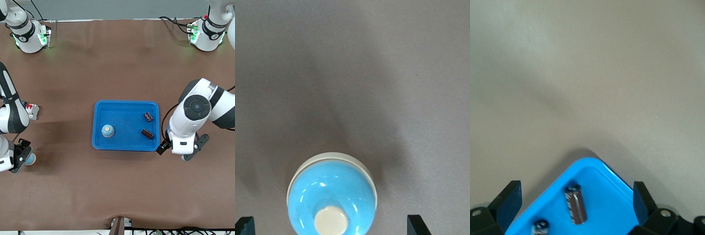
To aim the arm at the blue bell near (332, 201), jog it 0.001 m to the right and 0.016 m up.
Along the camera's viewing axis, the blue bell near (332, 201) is 0.153 m out.
